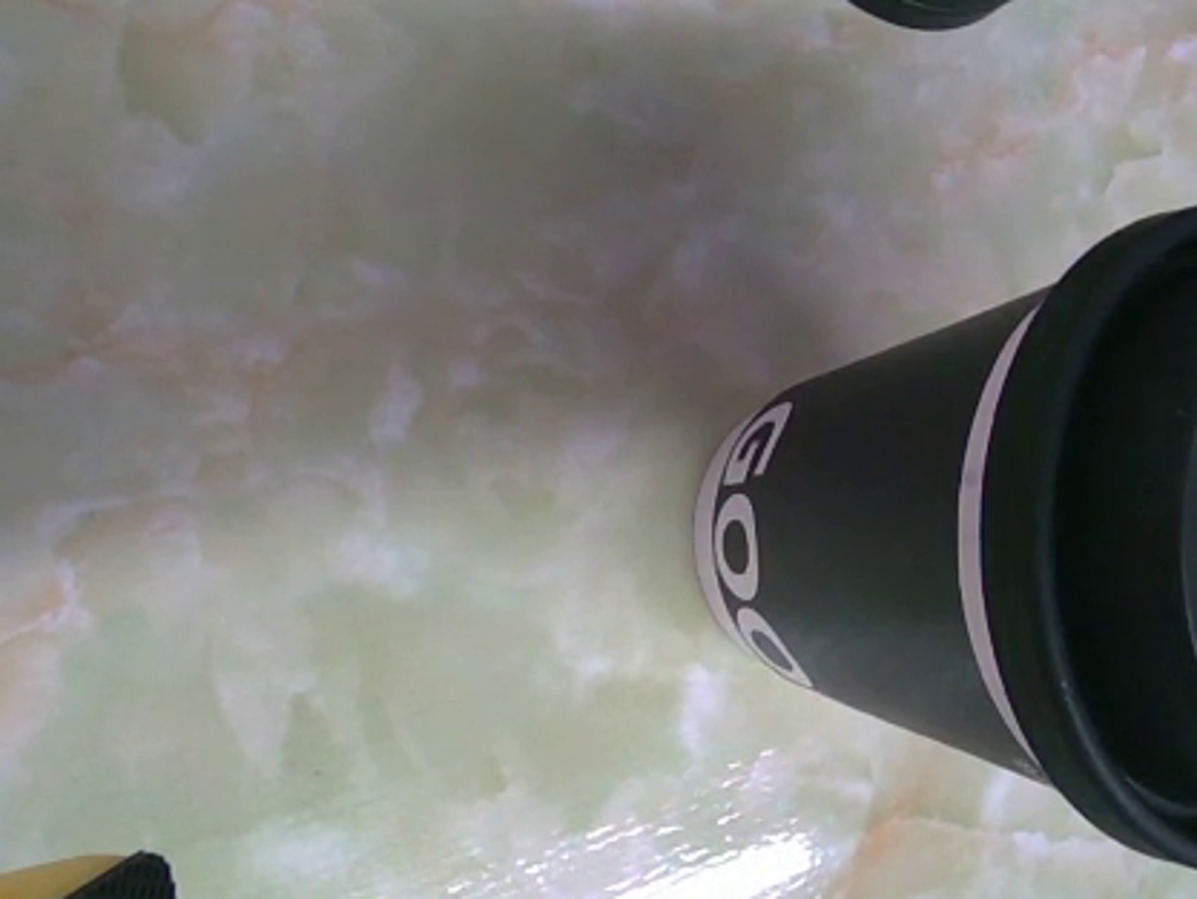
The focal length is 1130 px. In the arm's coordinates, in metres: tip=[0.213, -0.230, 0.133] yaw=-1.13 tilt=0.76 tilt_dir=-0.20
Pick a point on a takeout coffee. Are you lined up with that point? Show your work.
Takeout coffee: at (934, 541)
Where the gripper would land if lowered vertically: (383, 701)
Gap right in the image ≈ 0.050 m
Gap up in the image ≈ 0.028 m
Image right, in the arm's axes = (cos(yaw), sin(yaw)) = (cos(-1.13), sin(-1.13)) = (0.427, -0.904)
Image up, in the arm's axes = (-sin(yaw), cos(yaw)) = (0.904, 0.427)
Move = gap right · image right + gap up · image up = 0.050 · (0.427, -0.904) + 0.028 · (0.904, 0.427) = (0.047, -0.033) m
Target = tip + move = (0.213, -0.230) + (0.047, -0.033) = (0.260, -0.263) m
Distance to move = √(0.047² + (-0.033)²) = 0.057 m
Lined up (within 0.02 m)? 0.057 ≥ 0.02, so no
